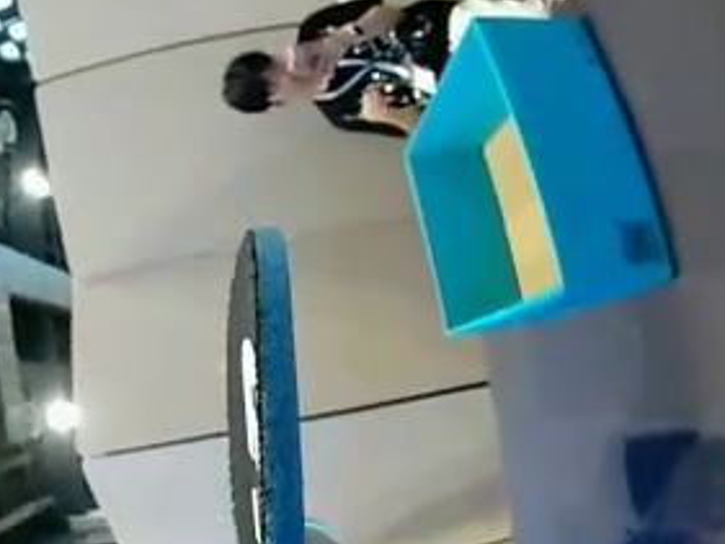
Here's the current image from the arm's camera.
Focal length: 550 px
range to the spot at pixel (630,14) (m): 0.46
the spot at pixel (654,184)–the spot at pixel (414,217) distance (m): 1.56
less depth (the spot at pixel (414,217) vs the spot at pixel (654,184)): spot at pixel (654,184)
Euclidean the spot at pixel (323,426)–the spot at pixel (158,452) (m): 0.55
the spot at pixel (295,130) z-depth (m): 1.93
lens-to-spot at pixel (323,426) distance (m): 1.70
